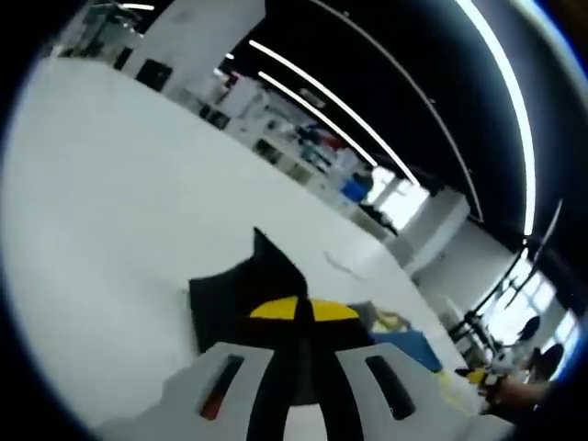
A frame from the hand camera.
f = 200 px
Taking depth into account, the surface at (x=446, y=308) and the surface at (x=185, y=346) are 8.2 feet apart.
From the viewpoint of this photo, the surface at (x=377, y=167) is 19.6 feet away.
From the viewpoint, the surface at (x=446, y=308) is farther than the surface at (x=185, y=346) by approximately 4.9 feet.
